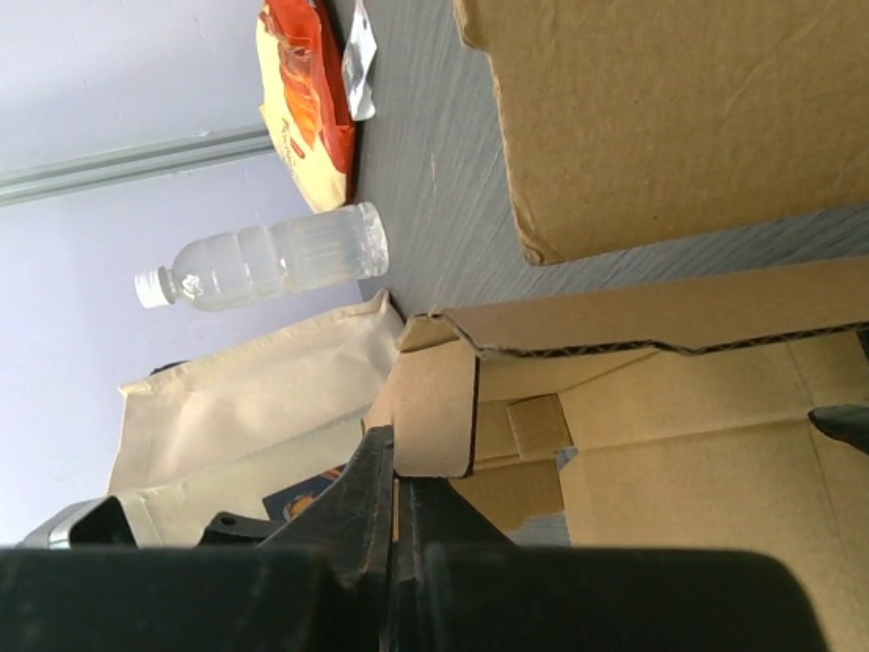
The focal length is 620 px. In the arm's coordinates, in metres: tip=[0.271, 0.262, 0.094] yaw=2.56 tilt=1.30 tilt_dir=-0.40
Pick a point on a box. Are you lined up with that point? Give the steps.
Box: at (683, 387)
Where the gripper would land if it went straight down: (683, 376)
Offset right in the picture ≈ 0.002 m
Offset up in the picture ≈ -0.003 m
Picture right, in the arm's axes = (cos(yaw), sin(yaw)) = (cos(2.56), sin(2.56)) = (-0.836, 0.549)
Picture up, in the arm's axes = (-sin(yaw), cos(yaw)) = (-0.549, -0.836)
Move = offset right · picture right + offset up · picture up = 0.002 · (-0.836, 0.549) + (-0.003) · (-0.549, -0.836) = (0.000, 0.004) m
Goal = tip + move = (0.271, 0.262) + (0.000, 0.004) = (0.271, 0.266) m
Length of the move = √(0.000² + 0.004²) = 0.004 m
Lined up (within 0.02 m)? 0.004 < 0.02, so yes
